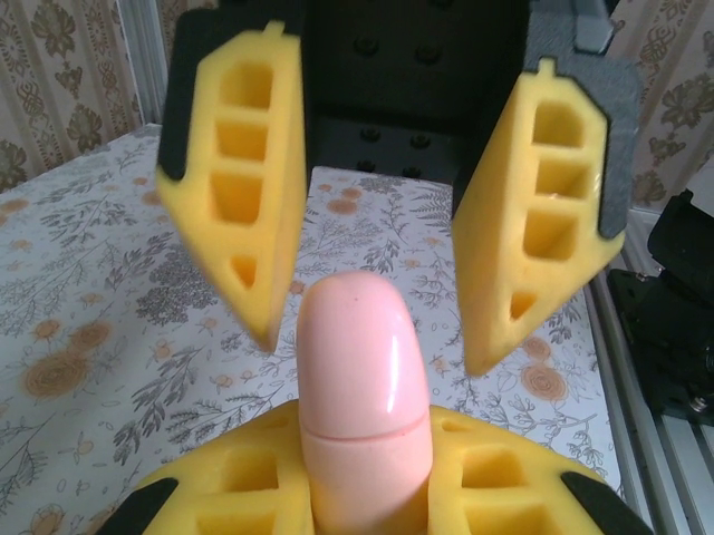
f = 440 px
| depth of the spot at pixel (407, 152) | 142 mm |
| distant one of the spot at pixel (210, 185), the spot at pixel (607, 270) | the spot at pixel (607, 270) |
| distance to the spot at pixel (436, 104) minus distance to the spot at pixel (577, 224) | 40 mm |
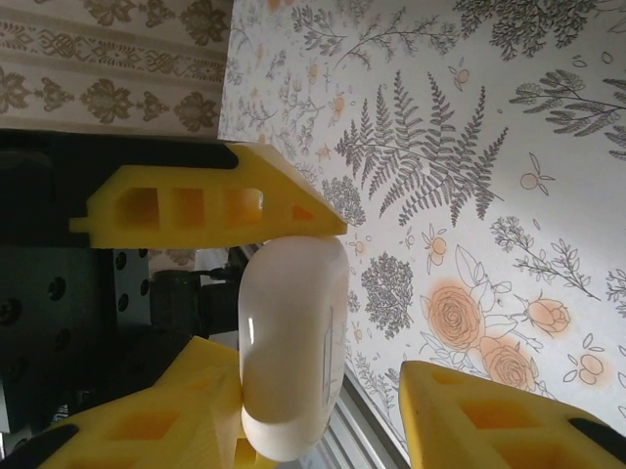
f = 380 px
| depth of the spot at pixel (557, 125) | 175 mm |
| distant one of the spot at pixel (445, 429), the spot at pixel (59, 17) | the spot at pixel (59, 17) |
| distance to the spot at pixel (599, 123) minus distance to the spot at pixel (176, 226) | 69 mm |
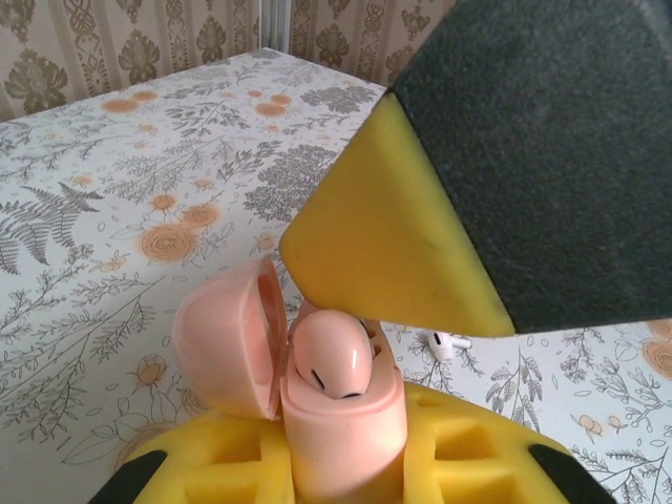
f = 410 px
| depth of the spot at pixel (529, 90) | 47 mm |
| distant one of the spot at pixel (118, 153), the spot at pixel (107, 278) | the spot at pixel (118, 153) |
| distance to the spot at pixel (237, 153) minus distance to the spot at pixel (287, 264) | 371 mm |
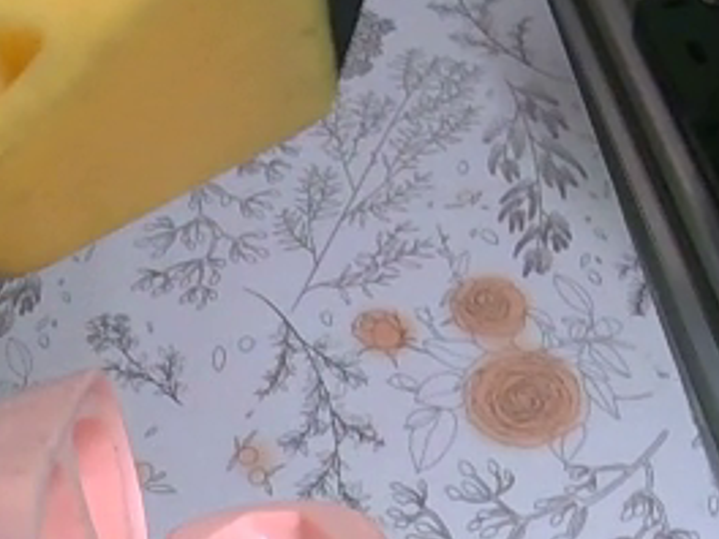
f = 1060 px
| depth of the spot at pixel (477, 390) | 358 mm |
| distant one of the spot at pixel (148, 1), the spot at pixel (439, 110) | the spot at pixel (439, 110) |
